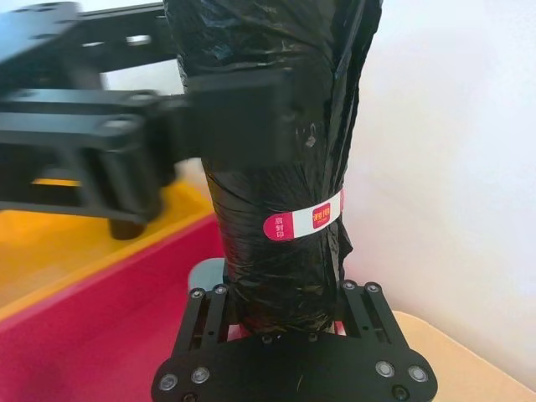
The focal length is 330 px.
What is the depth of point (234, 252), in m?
0.120
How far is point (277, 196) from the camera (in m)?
0.099
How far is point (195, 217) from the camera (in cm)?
35.0
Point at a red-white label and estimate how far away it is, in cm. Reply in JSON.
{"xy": [306, 219], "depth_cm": 10.6}
